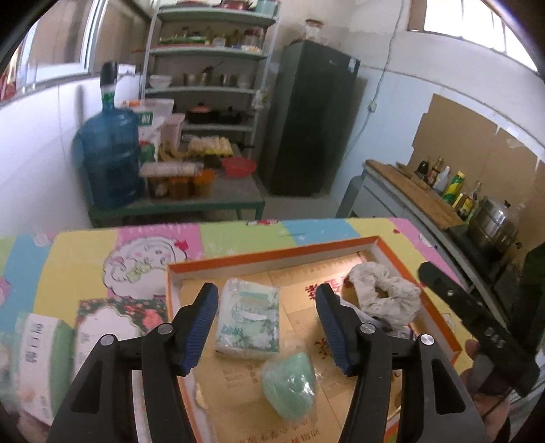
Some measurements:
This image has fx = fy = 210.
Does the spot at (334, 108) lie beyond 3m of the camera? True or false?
False

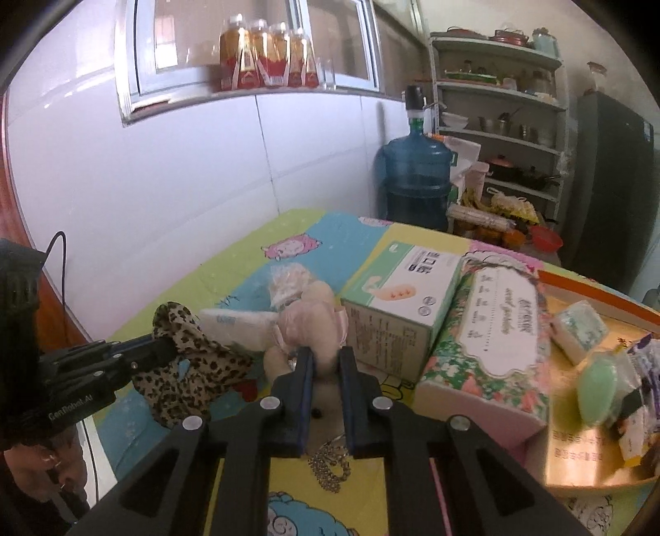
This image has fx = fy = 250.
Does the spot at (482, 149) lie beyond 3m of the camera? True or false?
False

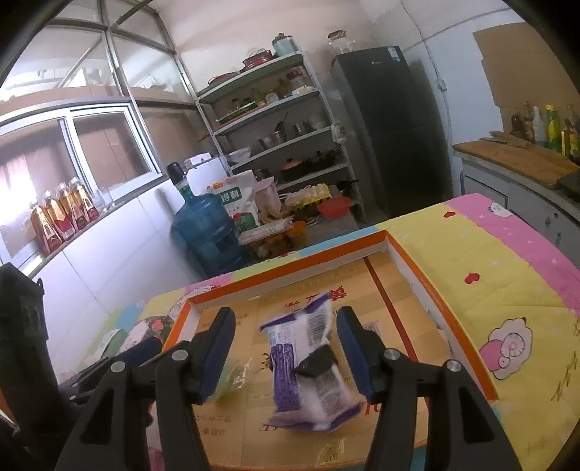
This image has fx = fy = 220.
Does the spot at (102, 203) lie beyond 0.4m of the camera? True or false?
True

